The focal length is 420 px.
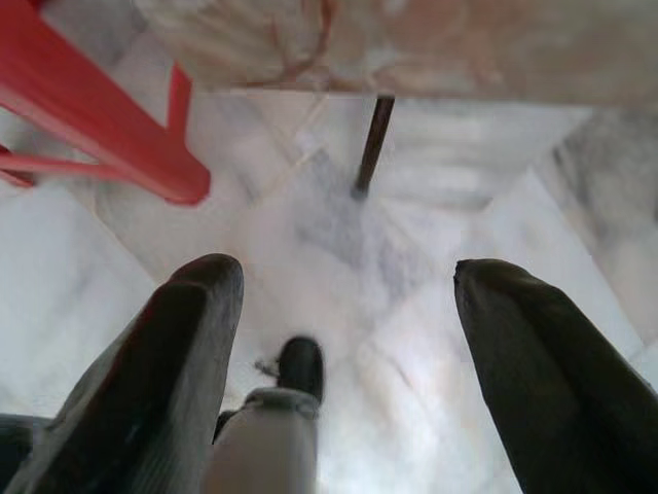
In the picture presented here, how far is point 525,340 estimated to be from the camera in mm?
70

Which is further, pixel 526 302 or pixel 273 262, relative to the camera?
pixel 273 262

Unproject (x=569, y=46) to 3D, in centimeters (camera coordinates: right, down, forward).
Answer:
(18.8, -15.3, 32.0)

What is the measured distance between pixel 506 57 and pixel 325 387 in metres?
0.507

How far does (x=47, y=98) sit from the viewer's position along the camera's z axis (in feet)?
1.197

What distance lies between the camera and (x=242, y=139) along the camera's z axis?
678 millimetres

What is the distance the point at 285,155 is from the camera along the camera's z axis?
675 millimetres

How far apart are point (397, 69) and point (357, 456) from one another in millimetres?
550

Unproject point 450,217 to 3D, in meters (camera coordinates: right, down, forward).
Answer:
(0.197, -0.041, 0.661)

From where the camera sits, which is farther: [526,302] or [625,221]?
[625,221]

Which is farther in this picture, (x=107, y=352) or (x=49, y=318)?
(x=49, y=318)

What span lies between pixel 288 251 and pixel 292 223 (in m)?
0.045

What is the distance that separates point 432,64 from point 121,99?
1.089ft

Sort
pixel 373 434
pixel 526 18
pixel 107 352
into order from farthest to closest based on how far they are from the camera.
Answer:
pixel 373 434 > pixel 526 18 > pixel 107 352

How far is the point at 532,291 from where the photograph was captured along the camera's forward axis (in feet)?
0.248

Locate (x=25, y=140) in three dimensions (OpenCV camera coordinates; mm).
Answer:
(-503, -172, 691)

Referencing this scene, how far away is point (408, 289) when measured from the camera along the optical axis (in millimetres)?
653

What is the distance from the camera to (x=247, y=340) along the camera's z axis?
652 millimetres

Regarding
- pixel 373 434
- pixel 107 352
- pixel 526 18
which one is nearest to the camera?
pixel 107 352

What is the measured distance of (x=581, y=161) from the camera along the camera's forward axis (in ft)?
2.173

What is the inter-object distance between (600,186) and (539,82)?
0.377 metres

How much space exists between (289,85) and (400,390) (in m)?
0.472

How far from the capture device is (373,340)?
0.648 m
